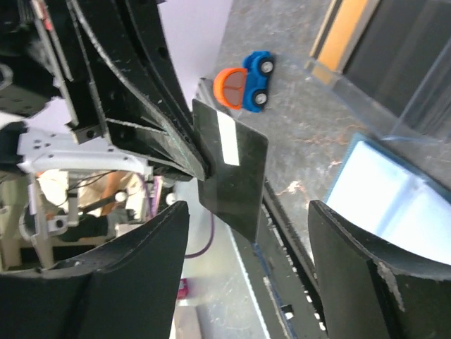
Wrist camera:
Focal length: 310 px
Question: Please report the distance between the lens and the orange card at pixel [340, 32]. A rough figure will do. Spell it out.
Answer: thirty-three centimetres

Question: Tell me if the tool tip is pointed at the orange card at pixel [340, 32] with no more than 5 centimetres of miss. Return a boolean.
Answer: false

